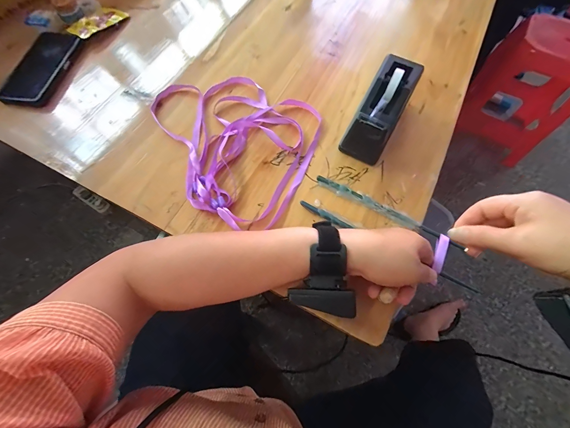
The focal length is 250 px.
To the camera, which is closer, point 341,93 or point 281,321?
point 341,93

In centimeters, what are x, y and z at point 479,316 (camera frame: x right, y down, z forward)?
(76.4, 40.2, 98.8)

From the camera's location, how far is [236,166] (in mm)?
367

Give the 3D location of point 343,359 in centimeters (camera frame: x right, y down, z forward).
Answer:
(21.8, 53.7, 93.0)

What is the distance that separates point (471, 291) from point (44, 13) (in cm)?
147.5

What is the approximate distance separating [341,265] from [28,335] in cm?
25.3

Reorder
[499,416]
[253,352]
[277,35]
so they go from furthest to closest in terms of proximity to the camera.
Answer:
1. [499,416]
2. [253,352]
3. [277,35]

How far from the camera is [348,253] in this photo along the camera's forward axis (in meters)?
0.242

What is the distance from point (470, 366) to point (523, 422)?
0.671m

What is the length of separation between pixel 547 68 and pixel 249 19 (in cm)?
121.7

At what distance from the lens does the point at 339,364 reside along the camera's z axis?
3.035 ft

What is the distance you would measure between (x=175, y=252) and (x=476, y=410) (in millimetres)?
617

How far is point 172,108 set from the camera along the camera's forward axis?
0.421 m

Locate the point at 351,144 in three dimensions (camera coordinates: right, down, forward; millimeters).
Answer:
(96, -101, 364)

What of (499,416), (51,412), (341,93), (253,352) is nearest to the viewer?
(51,412)

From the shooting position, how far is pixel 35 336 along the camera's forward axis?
188 mm

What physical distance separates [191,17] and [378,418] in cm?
98.2

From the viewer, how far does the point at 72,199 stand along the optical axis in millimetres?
1244

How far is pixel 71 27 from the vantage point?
1.560ft

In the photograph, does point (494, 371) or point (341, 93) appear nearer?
point (341, 93)

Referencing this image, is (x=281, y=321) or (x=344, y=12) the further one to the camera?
(x=281, y=321)

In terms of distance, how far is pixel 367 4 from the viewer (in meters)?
0.530

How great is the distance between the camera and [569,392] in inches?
33.97
